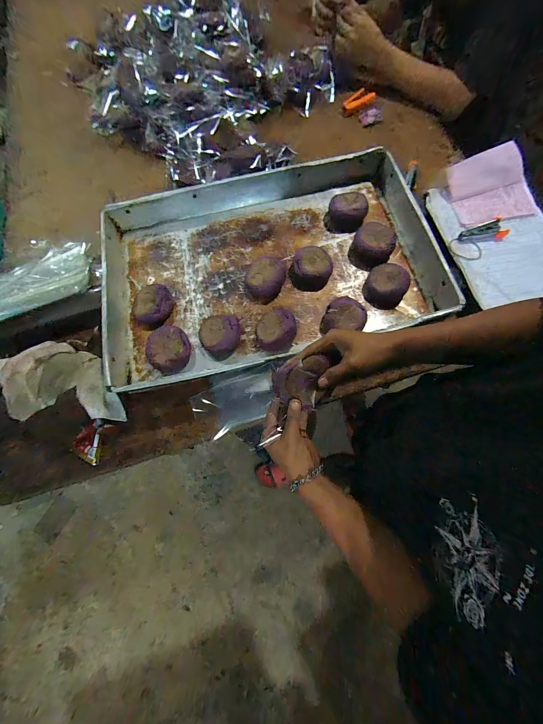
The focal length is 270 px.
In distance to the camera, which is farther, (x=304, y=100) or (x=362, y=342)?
(x=304, y=100)

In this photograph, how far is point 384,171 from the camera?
58.4 centimetres

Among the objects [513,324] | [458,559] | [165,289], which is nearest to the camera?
[458,559]

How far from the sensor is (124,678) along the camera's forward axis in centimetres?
101.5

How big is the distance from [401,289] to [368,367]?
0.773ft

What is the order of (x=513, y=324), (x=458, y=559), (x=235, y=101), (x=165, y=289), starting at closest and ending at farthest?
(x=458, y=559)
(x=513, y=324)
(x=165, y=289)
(x=235, y=101)

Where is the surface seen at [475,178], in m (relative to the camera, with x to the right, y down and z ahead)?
(0.444, -0.399, 0.589)

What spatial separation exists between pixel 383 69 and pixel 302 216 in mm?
544

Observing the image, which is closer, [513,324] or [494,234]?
[513,324]

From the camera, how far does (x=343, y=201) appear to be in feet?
1.90

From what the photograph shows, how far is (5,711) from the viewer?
3.149 ft

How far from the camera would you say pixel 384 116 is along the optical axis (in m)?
0.73

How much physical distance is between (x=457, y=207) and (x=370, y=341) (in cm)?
47.8

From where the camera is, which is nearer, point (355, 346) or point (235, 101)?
point (355, 346)

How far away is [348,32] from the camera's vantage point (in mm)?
685

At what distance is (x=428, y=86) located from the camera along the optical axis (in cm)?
75.1

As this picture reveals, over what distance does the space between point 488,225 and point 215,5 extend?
109.6 cm

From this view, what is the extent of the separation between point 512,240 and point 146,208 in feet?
2.53

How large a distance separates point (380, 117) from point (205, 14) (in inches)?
23.06

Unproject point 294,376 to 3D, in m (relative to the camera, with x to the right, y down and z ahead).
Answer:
(0.033, 0.021, 0.378)

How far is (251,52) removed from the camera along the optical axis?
0.80 m

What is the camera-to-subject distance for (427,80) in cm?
73.6

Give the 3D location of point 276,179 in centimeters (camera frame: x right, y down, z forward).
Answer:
(1.0, -39.9, 59.0)
